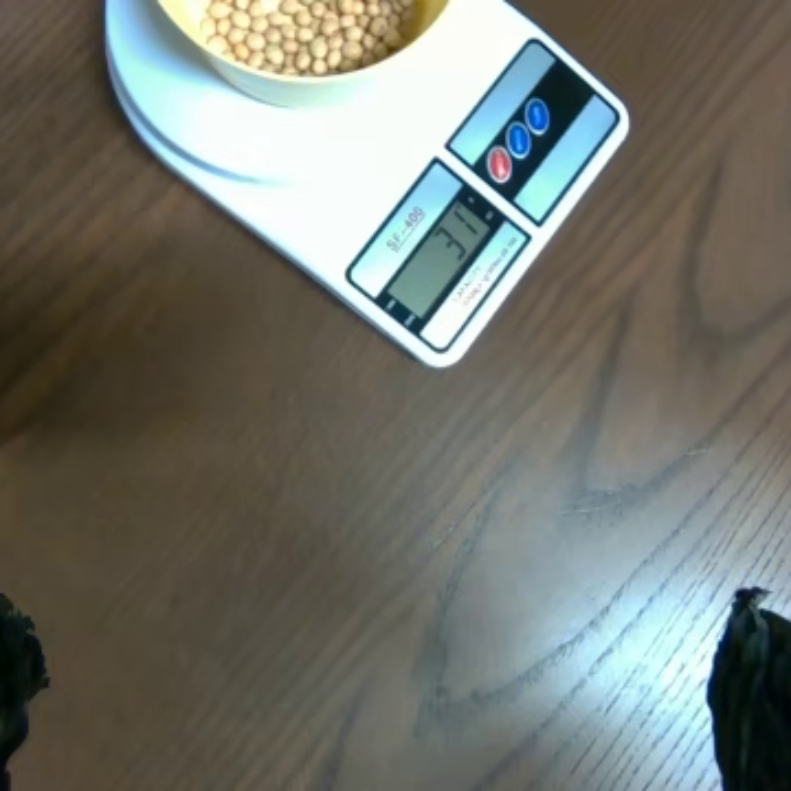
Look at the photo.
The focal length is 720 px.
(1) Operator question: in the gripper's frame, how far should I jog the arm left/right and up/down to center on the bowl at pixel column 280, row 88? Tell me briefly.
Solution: Move the gripper 1.5 in left and 2.3 in up.
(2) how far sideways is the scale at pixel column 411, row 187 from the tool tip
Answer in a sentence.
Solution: Relative to the jaws, the side-to-side position of the scale at pixel column 411, row 187 is 0.5 in right.
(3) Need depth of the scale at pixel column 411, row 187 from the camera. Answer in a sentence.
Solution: The depth of the scale at pixel column 411, row 187 is 12.1 in.
